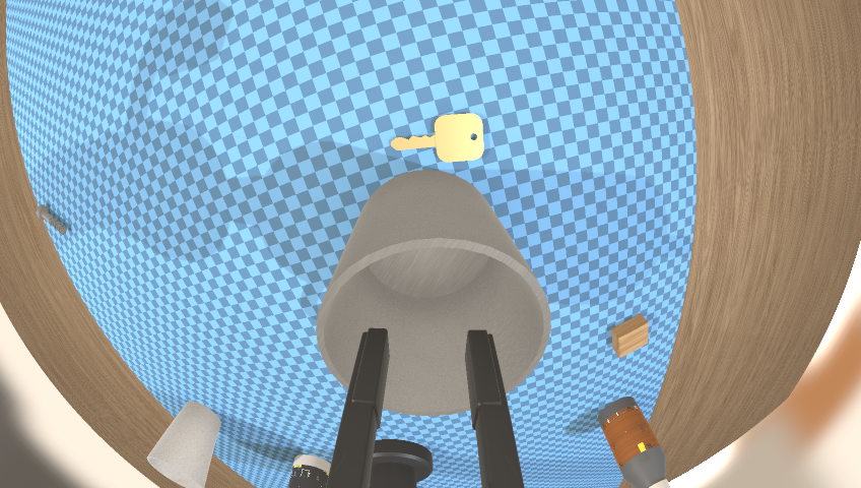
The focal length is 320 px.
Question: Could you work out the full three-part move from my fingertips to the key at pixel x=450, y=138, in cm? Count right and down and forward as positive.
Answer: (1.2, -6.3, 9.3)

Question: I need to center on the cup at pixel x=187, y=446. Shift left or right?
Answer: left

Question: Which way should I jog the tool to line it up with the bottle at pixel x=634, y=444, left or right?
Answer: right

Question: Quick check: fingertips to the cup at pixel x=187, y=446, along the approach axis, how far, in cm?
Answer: 2.2

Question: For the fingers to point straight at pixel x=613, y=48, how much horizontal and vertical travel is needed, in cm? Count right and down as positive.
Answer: (11.6, -12.9)

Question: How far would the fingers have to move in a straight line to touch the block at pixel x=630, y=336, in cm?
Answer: 21.1

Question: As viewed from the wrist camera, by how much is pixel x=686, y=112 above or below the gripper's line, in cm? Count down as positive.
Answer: -9.8

